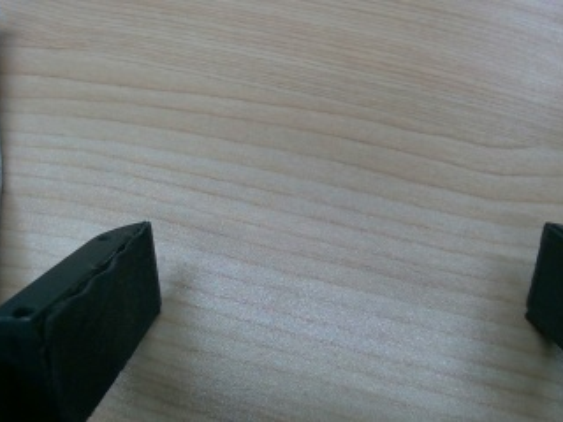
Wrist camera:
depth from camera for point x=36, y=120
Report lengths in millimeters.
I'd estimate 128 mm.

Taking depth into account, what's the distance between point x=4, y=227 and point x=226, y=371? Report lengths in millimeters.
Just about 75 mm.

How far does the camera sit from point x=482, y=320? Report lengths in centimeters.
Point x=482, y=320 sits about 9.0 cm away.

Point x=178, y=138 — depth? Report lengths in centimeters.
I'd estimate 12.2 cm.

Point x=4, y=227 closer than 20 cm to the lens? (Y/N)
Y

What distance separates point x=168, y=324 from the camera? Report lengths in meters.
Depth: 0.096 m.

